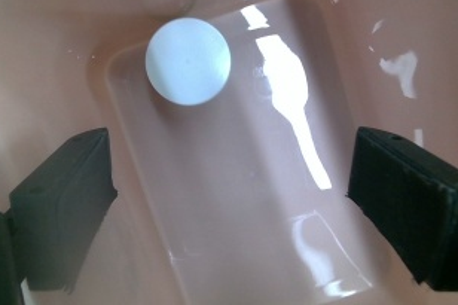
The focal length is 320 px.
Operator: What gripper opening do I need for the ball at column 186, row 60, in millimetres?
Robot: 39 mm or so.
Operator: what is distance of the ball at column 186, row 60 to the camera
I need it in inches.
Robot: Looks like 5.9 in.
